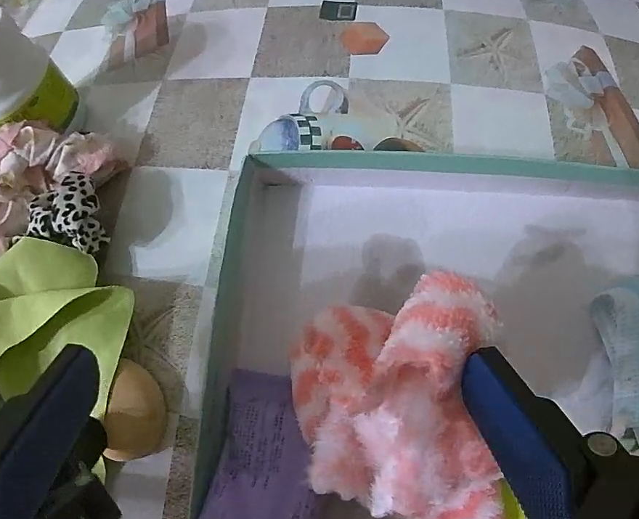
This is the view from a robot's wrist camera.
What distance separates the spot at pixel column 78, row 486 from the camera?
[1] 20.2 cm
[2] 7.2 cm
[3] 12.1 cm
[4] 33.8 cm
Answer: [3] 12.1 cm
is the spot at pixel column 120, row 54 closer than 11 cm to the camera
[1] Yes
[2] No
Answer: [2] No
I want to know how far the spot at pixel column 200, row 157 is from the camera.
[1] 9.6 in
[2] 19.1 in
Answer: [1] 9.6 in
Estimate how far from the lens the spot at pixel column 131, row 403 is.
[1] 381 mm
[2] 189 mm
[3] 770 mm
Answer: [2] 189 mm
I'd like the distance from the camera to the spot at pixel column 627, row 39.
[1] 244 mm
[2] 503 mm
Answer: [1] 244 mm
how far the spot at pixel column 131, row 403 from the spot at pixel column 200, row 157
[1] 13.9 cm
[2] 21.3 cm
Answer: [1] 13.9 cm
